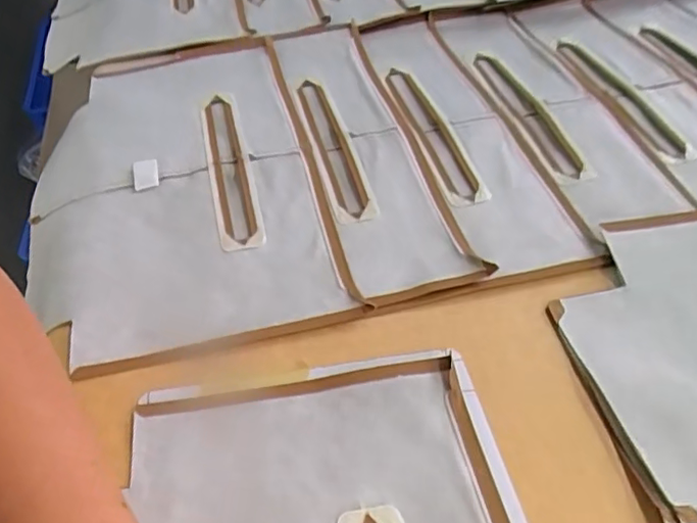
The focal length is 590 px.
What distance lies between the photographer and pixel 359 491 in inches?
11.93

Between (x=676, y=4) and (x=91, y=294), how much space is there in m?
0.639

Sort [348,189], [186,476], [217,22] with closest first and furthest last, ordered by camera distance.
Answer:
[186,476] → [348,189] → [217,22]

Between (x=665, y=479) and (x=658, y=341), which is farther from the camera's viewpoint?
(x=658, y=341)

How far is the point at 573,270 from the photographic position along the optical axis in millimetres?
403

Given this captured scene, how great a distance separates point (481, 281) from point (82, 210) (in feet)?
0.983

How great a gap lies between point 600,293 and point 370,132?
8.48 inches

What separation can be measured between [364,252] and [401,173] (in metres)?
0.085

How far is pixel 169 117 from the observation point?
507 millimetres

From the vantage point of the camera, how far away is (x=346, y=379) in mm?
346

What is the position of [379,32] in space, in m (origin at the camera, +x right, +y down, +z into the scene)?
(0.030, -0.233, 0.604)

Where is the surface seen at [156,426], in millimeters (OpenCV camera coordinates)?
(-107, 92, 322)

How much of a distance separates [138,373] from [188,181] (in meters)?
0.171

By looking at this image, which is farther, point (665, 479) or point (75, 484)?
point (665, 479)

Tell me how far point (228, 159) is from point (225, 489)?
0.876ft

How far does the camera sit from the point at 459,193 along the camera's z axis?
45.3 centimetres

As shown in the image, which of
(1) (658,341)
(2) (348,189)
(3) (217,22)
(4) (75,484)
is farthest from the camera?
(3) (217,22)

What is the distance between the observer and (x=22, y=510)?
0.754 ft

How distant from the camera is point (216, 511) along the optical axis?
0.967ft

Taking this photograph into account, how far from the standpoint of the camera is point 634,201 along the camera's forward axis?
0.439 m

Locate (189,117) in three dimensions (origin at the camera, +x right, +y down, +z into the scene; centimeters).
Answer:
(-13.8, -12.5, 50.5)

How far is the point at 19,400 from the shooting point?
9.85 inches
